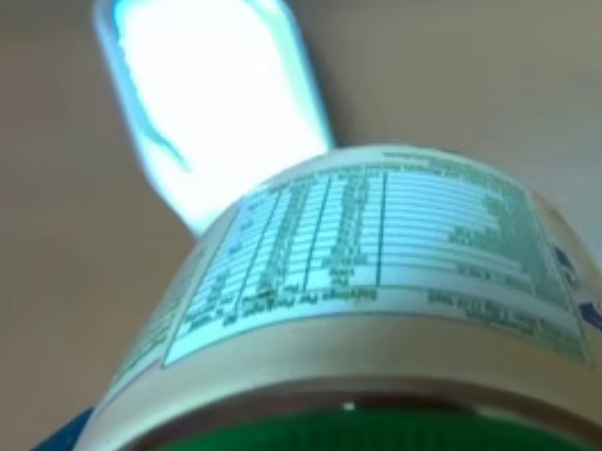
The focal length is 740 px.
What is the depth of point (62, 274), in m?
0.46
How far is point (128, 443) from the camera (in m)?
0.07
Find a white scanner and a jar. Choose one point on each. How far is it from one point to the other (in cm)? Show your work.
White scanner: at (210, 60), depth ≈ 38.0 cm
Jar: at (377, 285), depth ≈ 7.6 cm
Offset in the image plane ≈ 11.7 cm
Depth offset = 38.0 − 7.6 = 30.4 cm
Distance = √(offset in the image plane² + depth offset²) = √(11.7² + 30.4²) = 32.6 cm
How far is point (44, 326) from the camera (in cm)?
45.3
